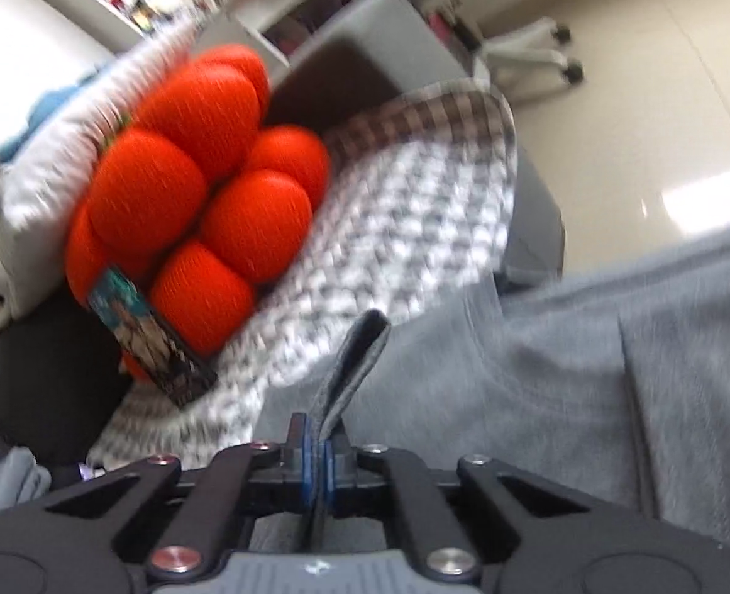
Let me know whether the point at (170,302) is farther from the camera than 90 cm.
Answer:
no
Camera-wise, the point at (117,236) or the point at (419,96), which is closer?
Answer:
the point at (117,236)
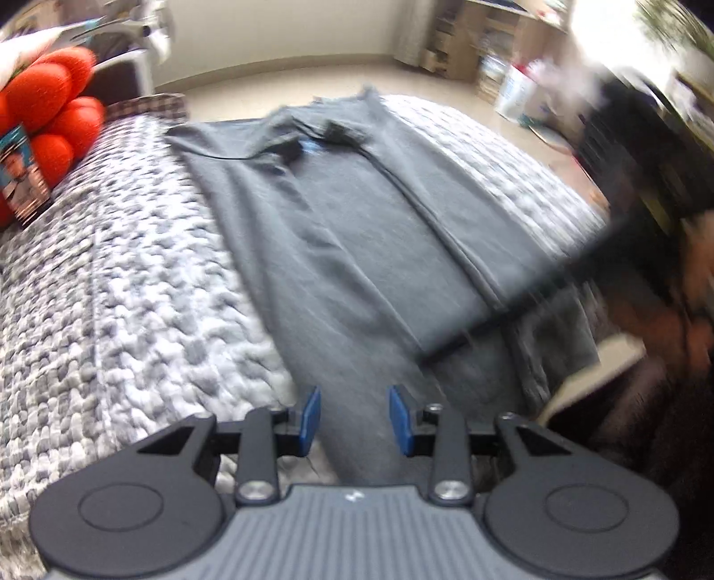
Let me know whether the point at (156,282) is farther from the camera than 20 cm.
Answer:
yes
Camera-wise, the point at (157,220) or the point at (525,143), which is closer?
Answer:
the point at (157,220)
